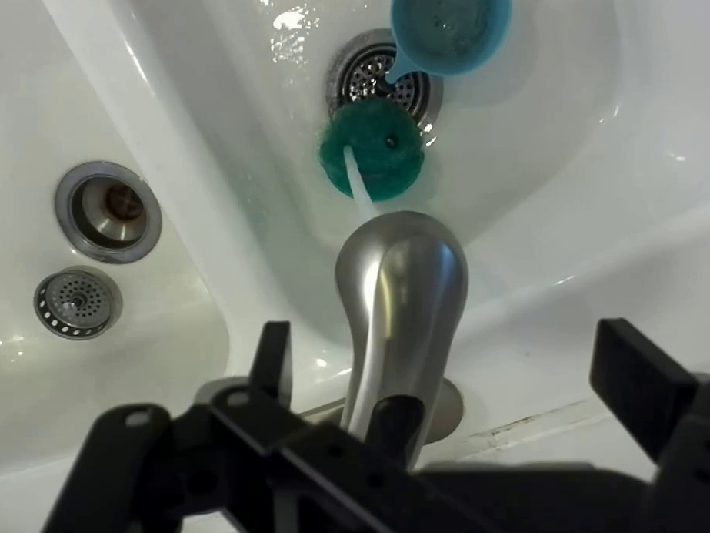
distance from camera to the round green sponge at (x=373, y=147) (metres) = 0.54
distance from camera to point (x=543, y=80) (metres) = 0.54
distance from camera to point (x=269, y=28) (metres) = 0.52
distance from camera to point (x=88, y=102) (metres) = 0.55
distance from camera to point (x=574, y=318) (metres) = 0.42
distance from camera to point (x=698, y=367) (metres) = 0.43
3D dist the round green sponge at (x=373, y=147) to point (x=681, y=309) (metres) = 0.29
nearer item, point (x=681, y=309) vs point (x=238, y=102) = point (x=681, y=309)
